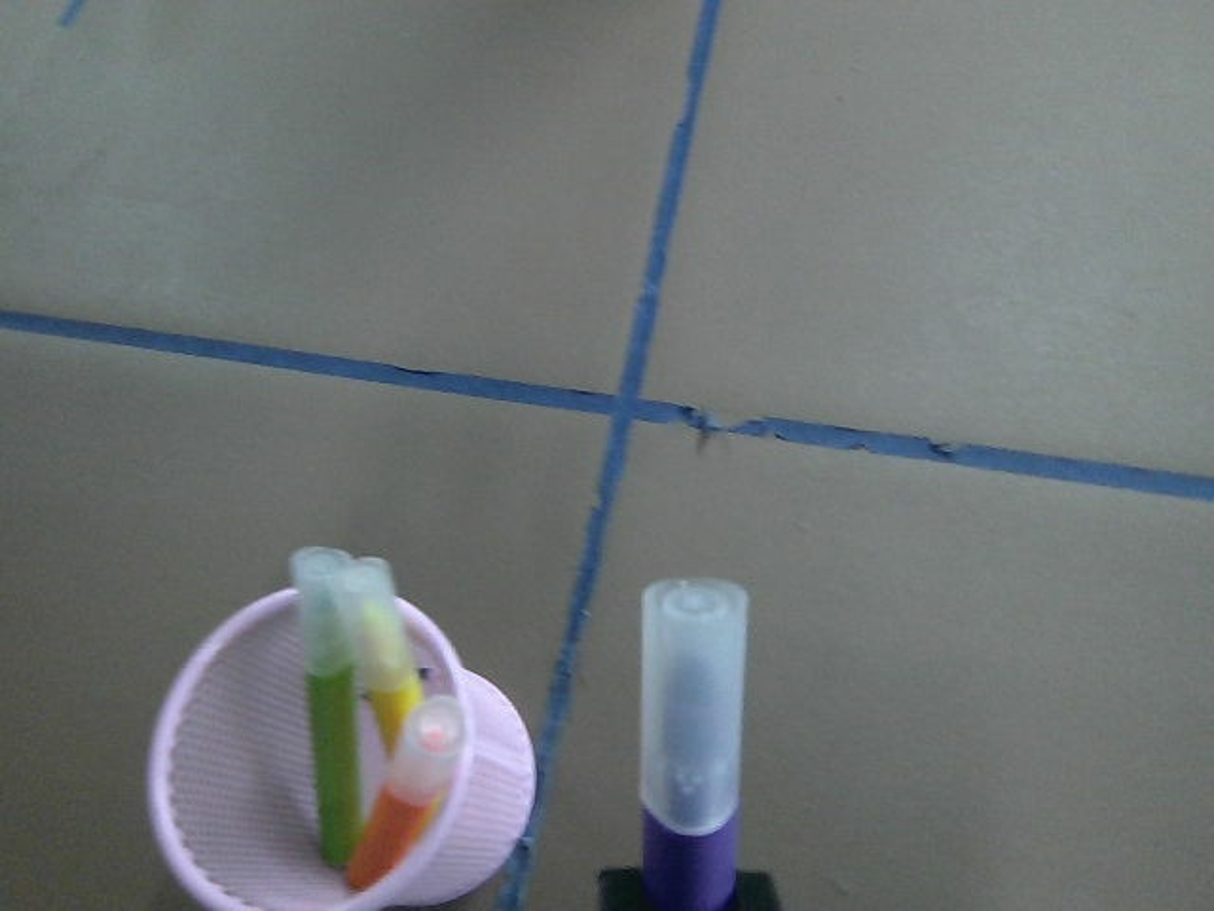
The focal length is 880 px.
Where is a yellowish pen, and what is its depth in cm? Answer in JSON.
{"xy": [365, 583], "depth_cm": 23.6}
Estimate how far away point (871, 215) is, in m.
0.406
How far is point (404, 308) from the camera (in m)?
0.418
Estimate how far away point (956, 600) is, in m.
0.328
